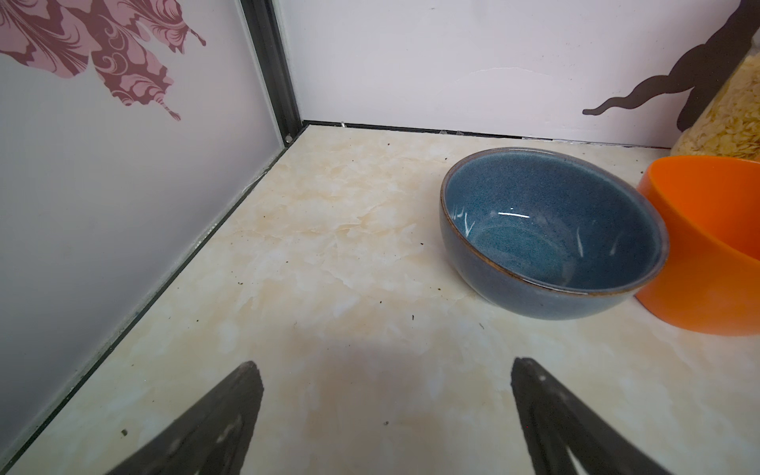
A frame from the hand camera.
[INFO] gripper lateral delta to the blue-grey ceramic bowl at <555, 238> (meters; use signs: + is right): +0.145
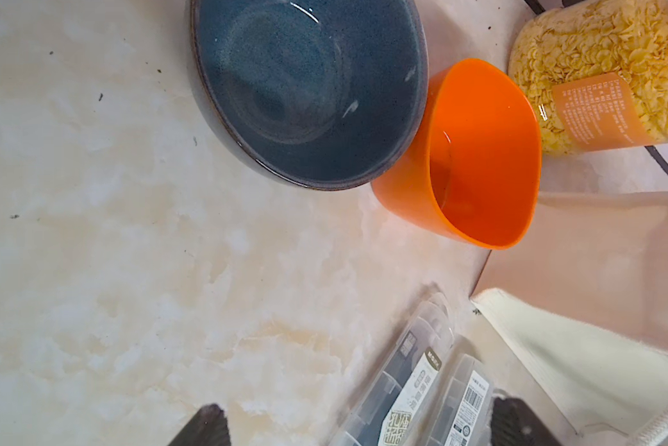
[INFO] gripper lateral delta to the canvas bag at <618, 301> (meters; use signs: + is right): +0.178
